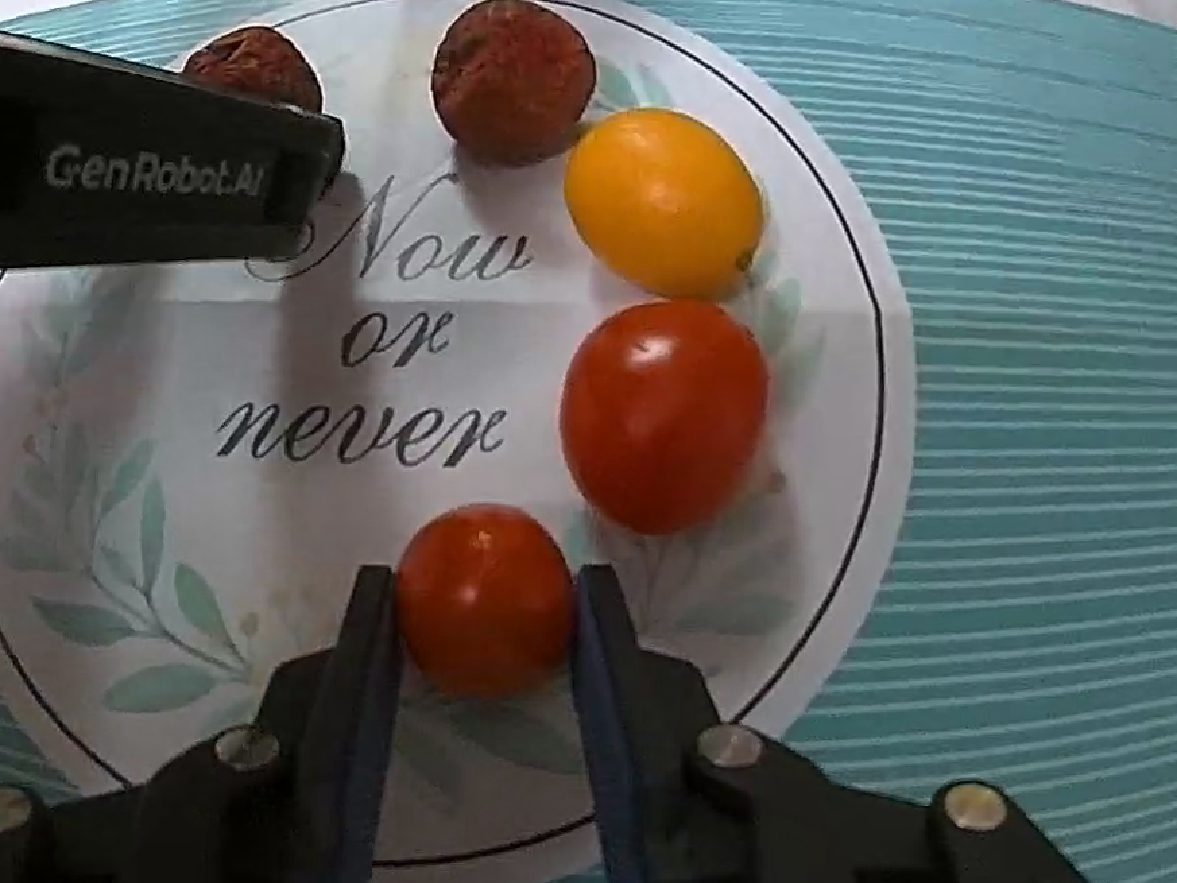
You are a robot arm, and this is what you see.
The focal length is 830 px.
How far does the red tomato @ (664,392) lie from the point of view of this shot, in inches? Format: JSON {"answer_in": 4.6}
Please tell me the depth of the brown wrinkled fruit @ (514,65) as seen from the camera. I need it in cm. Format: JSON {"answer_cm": 14.7}
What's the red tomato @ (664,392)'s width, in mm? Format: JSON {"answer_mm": 31}
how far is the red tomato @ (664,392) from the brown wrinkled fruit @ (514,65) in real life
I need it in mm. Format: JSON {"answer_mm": 71}
